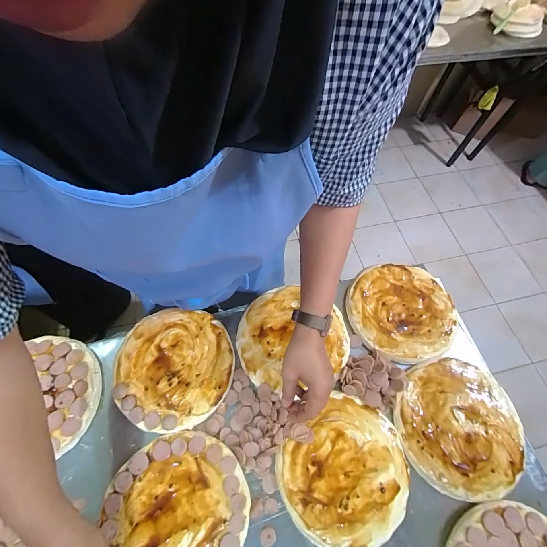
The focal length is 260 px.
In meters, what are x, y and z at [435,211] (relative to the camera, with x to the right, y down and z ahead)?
(1.086, -0.413, 1.772)

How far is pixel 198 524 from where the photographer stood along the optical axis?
375mm

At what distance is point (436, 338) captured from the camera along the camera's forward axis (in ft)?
1.603

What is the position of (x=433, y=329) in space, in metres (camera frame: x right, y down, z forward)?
(0.298, 0.104, 0.494)

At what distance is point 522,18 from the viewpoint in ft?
4.055

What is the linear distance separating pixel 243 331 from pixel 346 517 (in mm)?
314

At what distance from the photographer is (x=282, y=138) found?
173 mm

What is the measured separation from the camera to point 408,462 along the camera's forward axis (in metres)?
0.422

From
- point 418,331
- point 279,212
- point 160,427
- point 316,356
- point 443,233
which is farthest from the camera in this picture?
point 443,233

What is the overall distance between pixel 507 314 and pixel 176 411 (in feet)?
5.807

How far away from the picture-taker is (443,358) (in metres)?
0.477

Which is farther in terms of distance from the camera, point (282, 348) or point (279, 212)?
point (282, 348)

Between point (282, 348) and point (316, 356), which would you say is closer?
point (316, 356)

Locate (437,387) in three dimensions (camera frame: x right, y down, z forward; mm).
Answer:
(284, 198, 458)

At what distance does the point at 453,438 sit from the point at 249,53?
1.849 feet

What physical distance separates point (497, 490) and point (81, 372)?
68.1cm

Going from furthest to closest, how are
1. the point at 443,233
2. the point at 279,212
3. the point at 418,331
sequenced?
the point at 443,233, the point at 418,331, the point at 279,212

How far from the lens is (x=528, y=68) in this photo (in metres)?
1.394

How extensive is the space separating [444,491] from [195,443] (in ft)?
1.280

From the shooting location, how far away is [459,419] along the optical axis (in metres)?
0.437

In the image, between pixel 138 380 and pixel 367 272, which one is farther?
pixel 367 272

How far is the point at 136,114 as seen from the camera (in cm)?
13.5

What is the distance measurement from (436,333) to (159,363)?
0.504 meters
